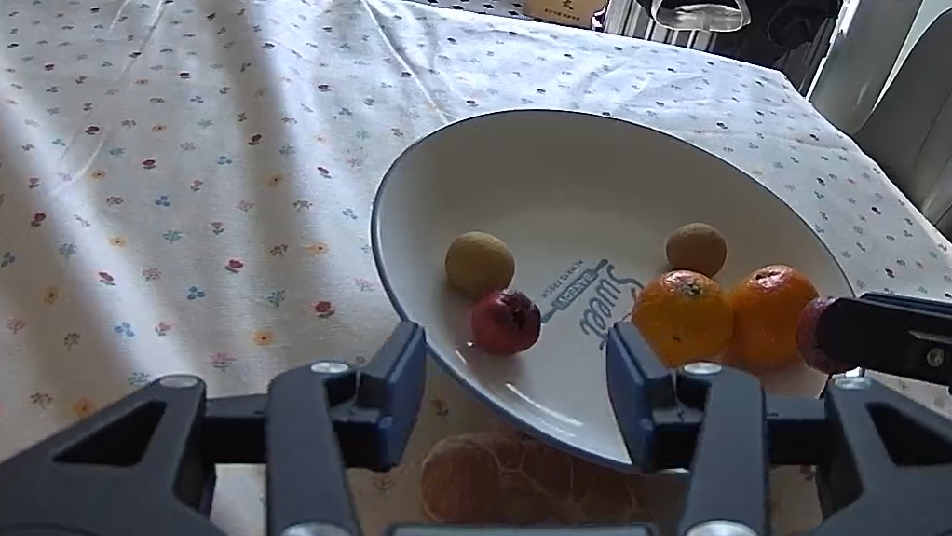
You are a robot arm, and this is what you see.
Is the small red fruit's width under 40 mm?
yep
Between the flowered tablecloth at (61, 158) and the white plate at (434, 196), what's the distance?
183 mm
